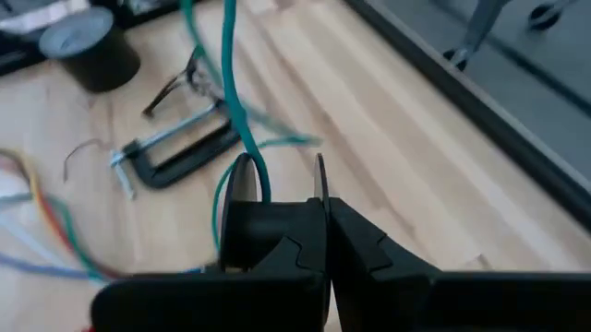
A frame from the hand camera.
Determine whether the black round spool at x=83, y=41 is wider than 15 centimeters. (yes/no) No.
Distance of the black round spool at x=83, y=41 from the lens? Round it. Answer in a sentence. The black round spool at x=83, y=41 is at a depth of 41 centimeters.
